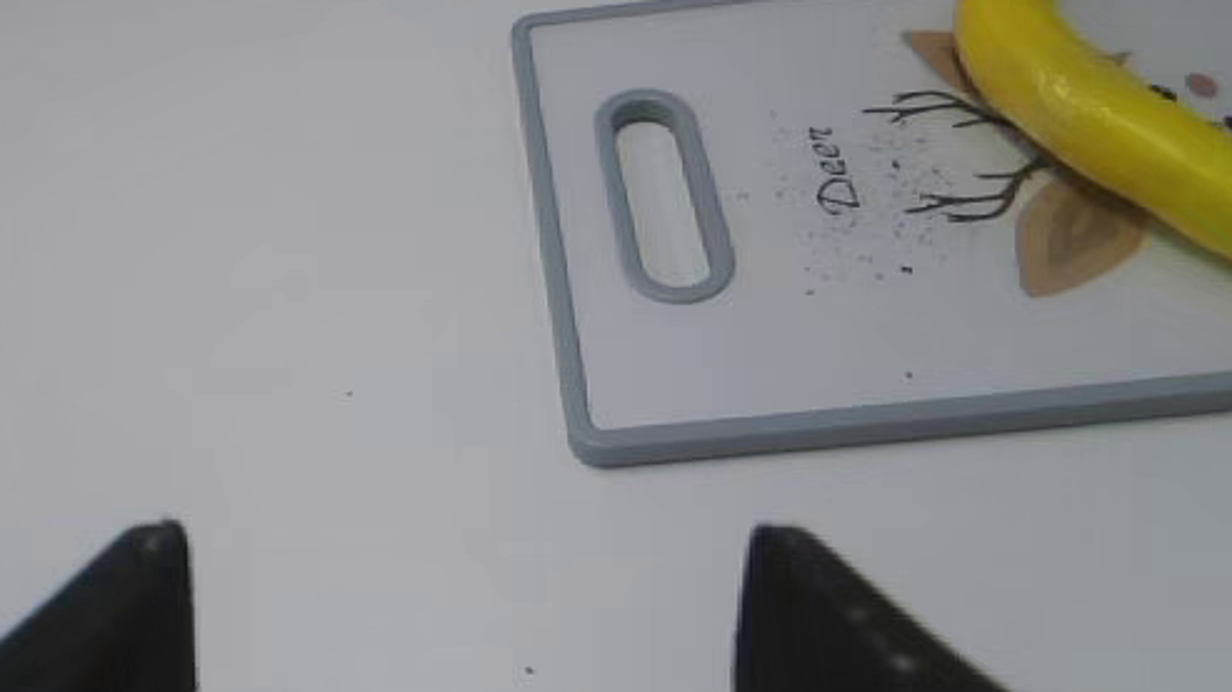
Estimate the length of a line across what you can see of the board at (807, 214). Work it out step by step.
Actual size ≈ 19.8 cm
Edges: (541, 240), (1091, 188)
Apparent size = sqrt((1091 - 541)^2 + (240 - 188)^2) = 552 px
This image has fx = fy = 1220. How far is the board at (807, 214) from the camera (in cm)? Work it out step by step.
Depth = focal length * actual size / apparent size = 1220 * 19.8 / 552 = 43.8 cm
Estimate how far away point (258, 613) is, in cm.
37.8
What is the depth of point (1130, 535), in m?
0.368
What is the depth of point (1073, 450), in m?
0.388
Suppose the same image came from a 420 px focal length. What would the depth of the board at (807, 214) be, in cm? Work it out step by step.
Depth = focal length * actual size / apparent size = 420 * 19.8 / 552 = 15.1 cm
